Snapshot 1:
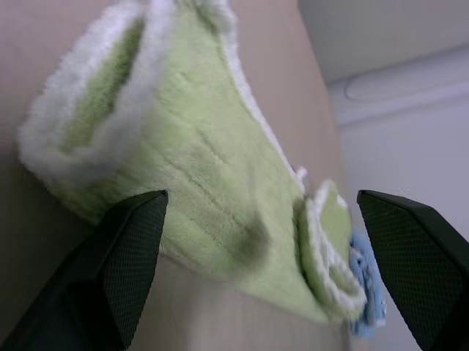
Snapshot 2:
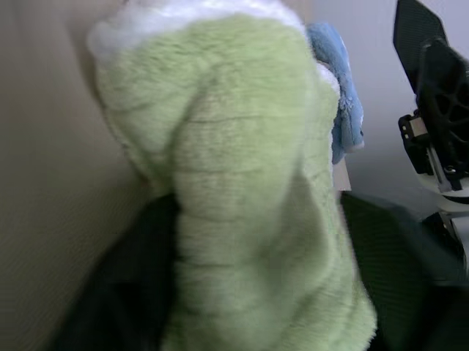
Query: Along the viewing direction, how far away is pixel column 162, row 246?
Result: roughly 71 millimetres
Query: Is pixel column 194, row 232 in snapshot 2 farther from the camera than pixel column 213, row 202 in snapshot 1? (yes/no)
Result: no
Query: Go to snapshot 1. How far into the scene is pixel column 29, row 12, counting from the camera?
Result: roughly 77 millimetres
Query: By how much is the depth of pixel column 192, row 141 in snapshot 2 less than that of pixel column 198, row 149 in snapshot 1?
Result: 35 millimetres
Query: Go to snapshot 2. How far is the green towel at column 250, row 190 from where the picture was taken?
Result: roughly 75 millimetres
